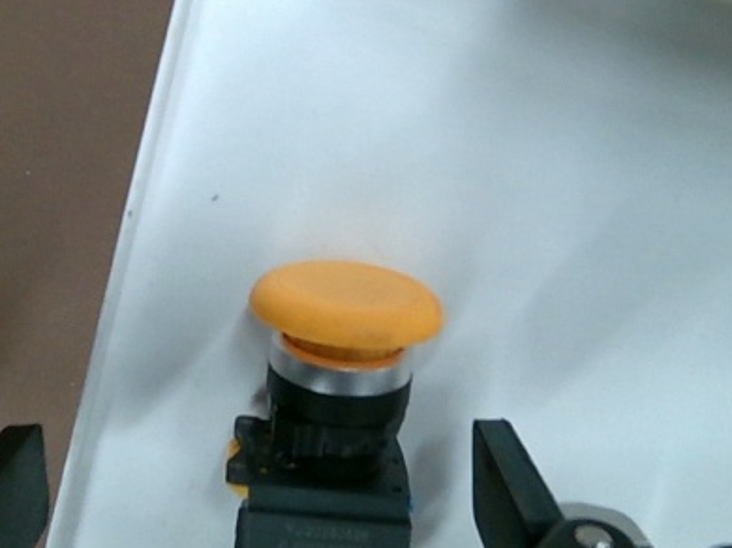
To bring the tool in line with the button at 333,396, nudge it right.
